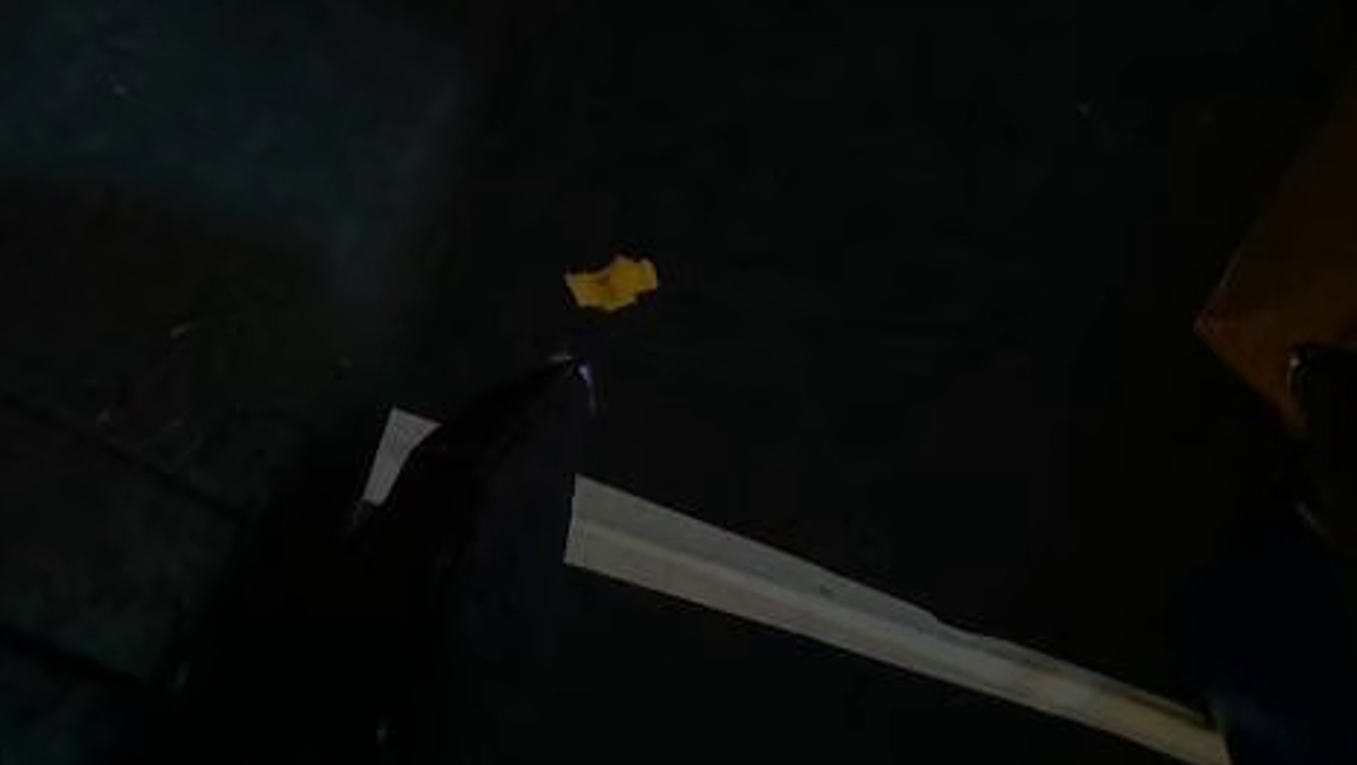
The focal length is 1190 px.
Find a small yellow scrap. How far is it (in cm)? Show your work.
Position in the image: (608, 287)
Edge pixels: (575, 297), (655, 271)
Size in pixels = sqrt((655 - 575)^2 + (297 - 271)^2) = 84 px
Actual size: about 3.6 cm
Distance from the camera = focal length * actual size / size in pixels = 1190 * 3.6 / 84 = 51.0 cm
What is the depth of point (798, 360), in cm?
53.1
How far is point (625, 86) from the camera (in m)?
0.473
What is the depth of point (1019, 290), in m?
0.546
